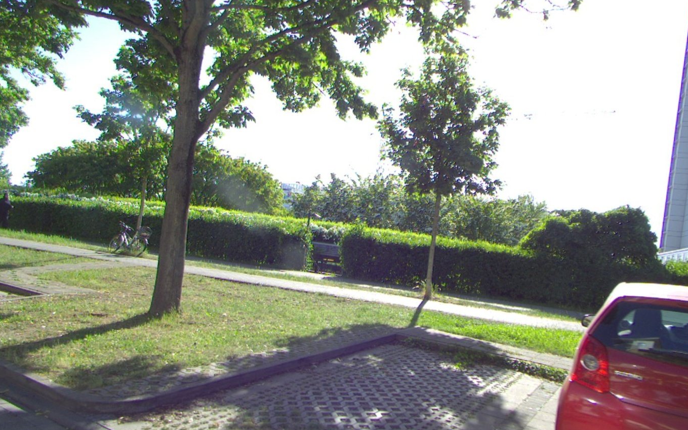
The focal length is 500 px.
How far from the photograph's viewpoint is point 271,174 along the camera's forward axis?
4279 cm

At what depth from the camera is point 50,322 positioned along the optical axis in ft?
21.9

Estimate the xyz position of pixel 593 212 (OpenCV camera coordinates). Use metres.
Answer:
(8.15, -0.06, 16.21)

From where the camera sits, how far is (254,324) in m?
7.73

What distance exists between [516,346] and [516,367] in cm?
125

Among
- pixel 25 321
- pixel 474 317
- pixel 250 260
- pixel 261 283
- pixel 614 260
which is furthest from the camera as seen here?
pixel 250 260

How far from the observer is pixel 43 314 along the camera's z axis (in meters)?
7.14

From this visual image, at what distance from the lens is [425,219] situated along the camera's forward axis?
3275cm

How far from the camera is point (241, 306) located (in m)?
9.17

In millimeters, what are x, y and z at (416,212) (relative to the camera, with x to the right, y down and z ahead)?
(5007, -153, 34411)

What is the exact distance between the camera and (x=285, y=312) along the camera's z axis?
909cm

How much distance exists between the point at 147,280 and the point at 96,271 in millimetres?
1514

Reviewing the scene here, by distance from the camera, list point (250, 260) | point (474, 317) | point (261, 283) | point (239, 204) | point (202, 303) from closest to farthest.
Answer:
point (202, 303), point (474, 317), point (261, 283), point (250, 260), point (239, 204)

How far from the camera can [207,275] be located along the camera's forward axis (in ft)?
41.8

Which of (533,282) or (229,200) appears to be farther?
(229,200)

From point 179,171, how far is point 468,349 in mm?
5056

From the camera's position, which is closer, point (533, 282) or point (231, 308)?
point (231, 308)

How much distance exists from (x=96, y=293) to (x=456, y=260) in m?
10.9

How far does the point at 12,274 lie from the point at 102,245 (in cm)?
1005

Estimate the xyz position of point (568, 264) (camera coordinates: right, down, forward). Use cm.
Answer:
(695, 147, 1526)

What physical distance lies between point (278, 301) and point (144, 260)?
6.82 meters

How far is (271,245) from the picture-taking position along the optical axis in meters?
19.0

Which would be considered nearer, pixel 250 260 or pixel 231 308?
pixel 231 308
